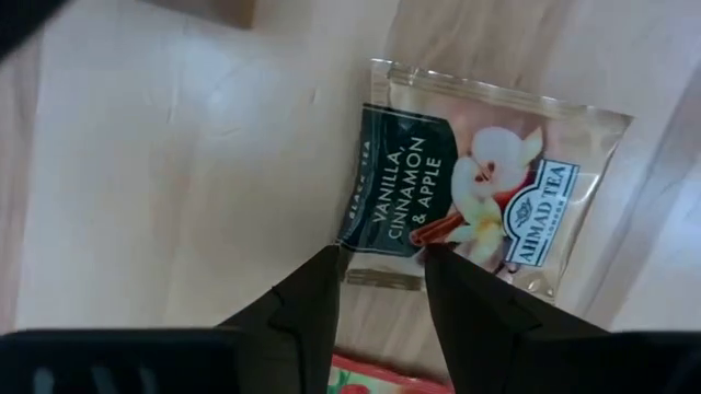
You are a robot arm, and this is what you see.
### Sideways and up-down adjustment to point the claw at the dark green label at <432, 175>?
Right by 1.2 centimetres, then up by 2.8 centimetres.

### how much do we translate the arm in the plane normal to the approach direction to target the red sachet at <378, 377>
Left by 0.1 centimetres, then down by 4.5 centimetres.

